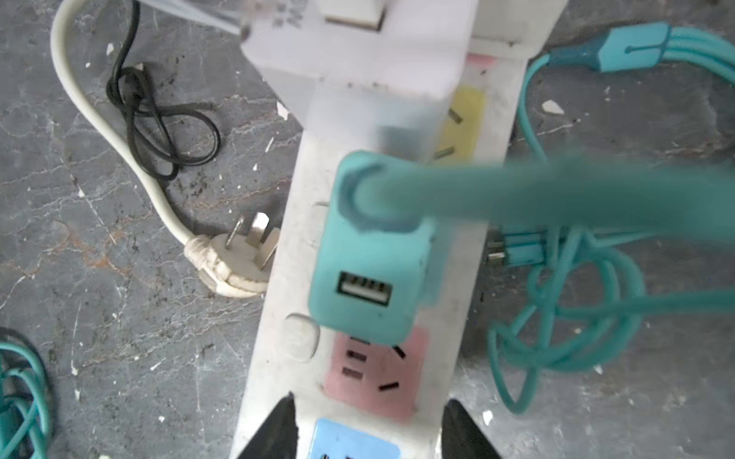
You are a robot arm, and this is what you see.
Question: is the spot at pixel (692, 323) closer than 0.2 m to the camera
True or false?
Answer: true

Question: What distance is the spot at pixel (696, 84) from the camera at? (Unit: meters) Digits only.
Answer: 0.125

Question: Tell me if the spot at pixel (659, 446) is nearer to the camera than 0.3 m. True or false?
Answer: true

Question: Report the depth value at the spot at pixel (642, 251). (Unit: meters) Digits only.
Answer: 0.127

Question: what depth is the spot at pixel (319, 171) at
(Unit: meters) Digits only.
Answer: 0.122

Question: How far back from the lens is the spot at pixel (724, 458)? (Unit: meters) Digits only.
Answer: 0.119

